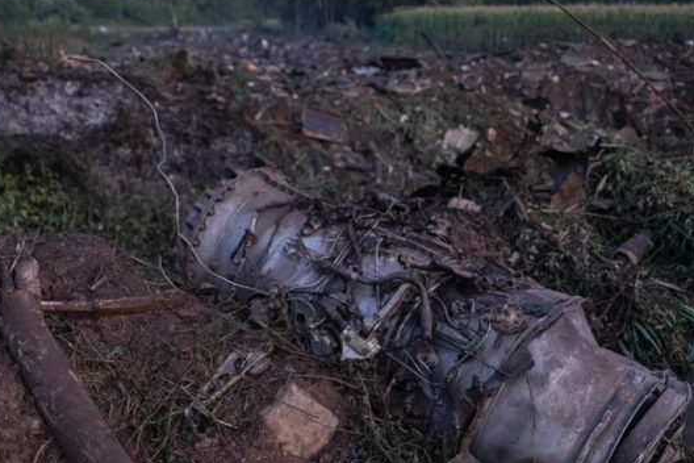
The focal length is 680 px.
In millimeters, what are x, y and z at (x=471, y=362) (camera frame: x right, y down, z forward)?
(548, 576, 2944)

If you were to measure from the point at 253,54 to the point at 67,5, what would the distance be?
1673cm

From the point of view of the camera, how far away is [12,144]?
226 inches

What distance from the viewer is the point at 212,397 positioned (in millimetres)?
3220

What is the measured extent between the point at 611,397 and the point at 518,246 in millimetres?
1740

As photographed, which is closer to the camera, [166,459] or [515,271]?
[166,459]

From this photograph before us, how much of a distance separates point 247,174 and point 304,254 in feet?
2.82

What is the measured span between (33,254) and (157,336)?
39.7 inches

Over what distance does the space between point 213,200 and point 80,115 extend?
3.18m

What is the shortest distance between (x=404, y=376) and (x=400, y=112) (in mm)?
4957

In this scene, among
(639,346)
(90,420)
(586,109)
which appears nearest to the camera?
(90,420)

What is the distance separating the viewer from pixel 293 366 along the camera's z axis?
11.3 ft

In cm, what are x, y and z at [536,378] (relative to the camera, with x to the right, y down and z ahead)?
(82, 63, 286)

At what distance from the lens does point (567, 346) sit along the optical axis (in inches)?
116

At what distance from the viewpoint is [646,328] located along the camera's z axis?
3759 mm

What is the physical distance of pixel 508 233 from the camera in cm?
457

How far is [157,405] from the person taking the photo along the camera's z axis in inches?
126

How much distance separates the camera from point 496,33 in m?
16.7

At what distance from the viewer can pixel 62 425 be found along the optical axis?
2.93m

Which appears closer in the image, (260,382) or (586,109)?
(260,382)

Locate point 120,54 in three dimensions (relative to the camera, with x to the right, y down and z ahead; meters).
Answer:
(-3.84, -3.01, 12.23)

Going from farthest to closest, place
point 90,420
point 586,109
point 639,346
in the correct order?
point 586,109
point 639,346
point 90,420
